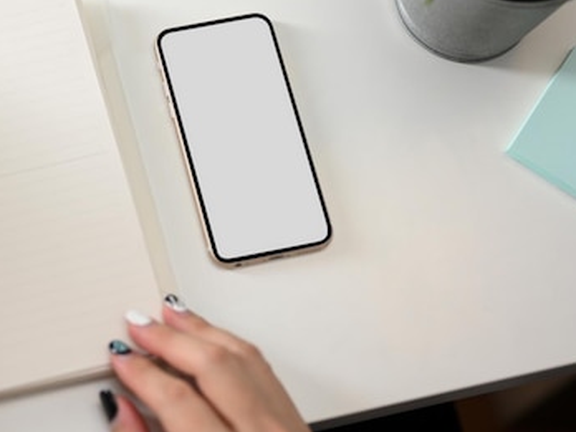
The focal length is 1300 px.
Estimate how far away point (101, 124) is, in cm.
69.2
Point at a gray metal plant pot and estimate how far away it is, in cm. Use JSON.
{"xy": [460, 10], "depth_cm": 67.4}
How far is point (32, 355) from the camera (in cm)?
65.5
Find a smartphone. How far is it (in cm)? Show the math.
Position in the image: (240, 139)
Opposite edges: (207, 24), (277, 255)
Size in the image = √((277 - 207)² + (255 - 24)²) = 241 px
Physical size ≈ 13.0 cm
Depth = focal length × physical size / size in the image = 1300 × 13.0 / 241 = 70.1 cm
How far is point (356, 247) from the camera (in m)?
0.686
